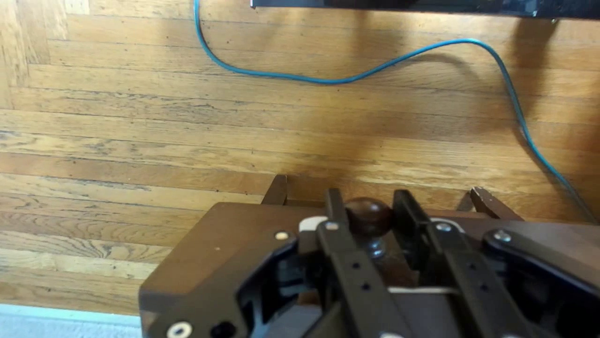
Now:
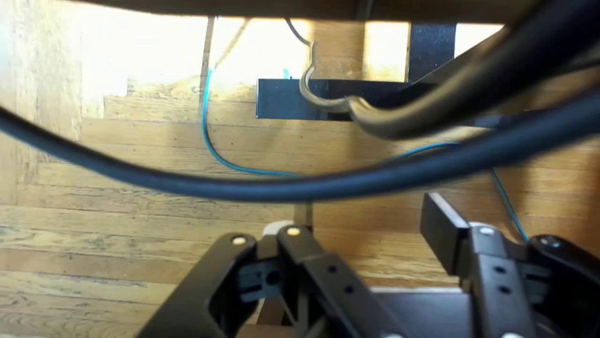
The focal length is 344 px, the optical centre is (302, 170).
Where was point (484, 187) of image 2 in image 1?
[495, 90]
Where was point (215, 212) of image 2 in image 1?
[213, 117]
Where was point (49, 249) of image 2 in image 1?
[53, 153]
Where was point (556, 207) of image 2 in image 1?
[569, 112]
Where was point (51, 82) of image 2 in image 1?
out of view
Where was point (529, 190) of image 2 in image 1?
[542, 93]
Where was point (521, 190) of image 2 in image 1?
[534, 94]
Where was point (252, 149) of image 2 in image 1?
[249, 49]
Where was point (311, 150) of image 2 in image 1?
[312, 49]
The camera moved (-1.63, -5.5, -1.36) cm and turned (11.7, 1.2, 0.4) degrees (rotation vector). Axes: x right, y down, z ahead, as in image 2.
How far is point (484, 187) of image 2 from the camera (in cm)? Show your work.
In image 1: (495, 90)
Lens distortion: small
Corrected for the turn = (495, 90) rotated by (-11.7, -1.2, -0.4) degrees = (480, 161)
Parallax in y = 161 - 187 = -26 px
Pixels from centre = 161 - 170 = -9 px
Depth = (focal length * move down - pixels from centre * move ahead) / parallax = (344 * (-5.5) - (-9) * (-1.36)) / (-26) = (-1892 - 12.24) / (-26) = -1904.24 / (-26) = 73.2 cm
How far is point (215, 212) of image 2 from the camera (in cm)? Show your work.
In image 1: (213, 117)
Lens distortion: small
Corrected for the turn = (213, 117) rotated by (-11.7, -1.2, -0.4) degrees = (206, 188)
Parallax in y = 188 - 212 = -24 px
Pixels from centre = 188 - 170 = 18 px
Depth = (focal length * move down - pixels from centre * move ahead) / parallax = (344 * (-5.5) - 18 * (-1.36)) / (-24) = (-1892 - (-24.48)) / (-24) = -1867.52 / (-24) = 77.8 cm
